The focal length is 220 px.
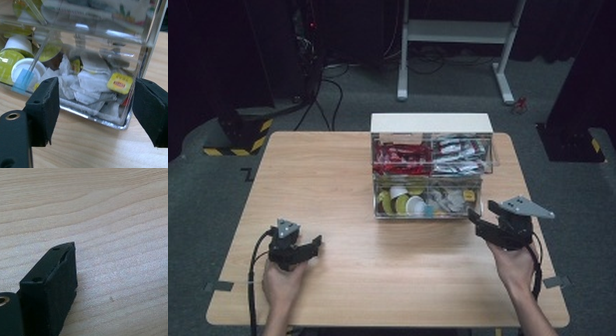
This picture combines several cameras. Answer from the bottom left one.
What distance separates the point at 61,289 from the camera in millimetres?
77

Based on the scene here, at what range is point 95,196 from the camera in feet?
0.452

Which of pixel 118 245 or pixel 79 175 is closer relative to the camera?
pixel 118 245

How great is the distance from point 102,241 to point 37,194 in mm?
55

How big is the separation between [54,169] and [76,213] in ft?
0.138

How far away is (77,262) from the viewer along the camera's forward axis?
0.381 ft

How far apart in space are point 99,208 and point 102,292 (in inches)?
2.11

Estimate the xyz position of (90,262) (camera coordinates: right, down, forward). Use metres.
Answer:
(0.003, 0.005, 0.116)

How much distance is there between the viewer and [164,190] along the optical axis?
0.136 meters

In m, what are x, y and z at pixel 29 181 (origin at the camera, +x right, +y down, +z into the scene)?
(-0.035, -0.046, 0.148)

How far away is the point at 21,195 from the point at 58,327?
9.6 cm

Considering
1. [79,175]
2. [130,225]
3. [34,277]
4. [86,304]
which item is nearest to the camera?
[34,277]

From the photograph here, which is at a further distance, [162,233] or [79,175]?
[79,175]

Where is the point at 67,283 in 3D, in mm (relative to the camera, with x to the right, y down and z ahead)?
(-6, 12, 82)

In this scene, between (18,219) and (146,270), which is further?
(18,219)

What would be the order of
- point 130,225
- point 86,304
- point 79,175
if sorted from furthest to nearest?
point 79,175
point 130,225
point 86,304

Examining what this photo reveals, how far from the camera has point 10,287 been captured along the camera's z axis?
0.113 m

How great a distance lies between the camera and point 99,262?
11.5 cm

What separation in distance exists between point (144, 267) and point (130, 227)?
2.7 centimetres

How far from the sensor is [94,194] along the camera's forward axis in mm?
139

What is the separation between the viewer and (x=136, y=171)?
0.146 metres

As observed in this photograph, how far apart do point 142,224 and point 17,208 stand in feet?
0.249

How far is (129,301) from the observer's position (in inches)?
4.06
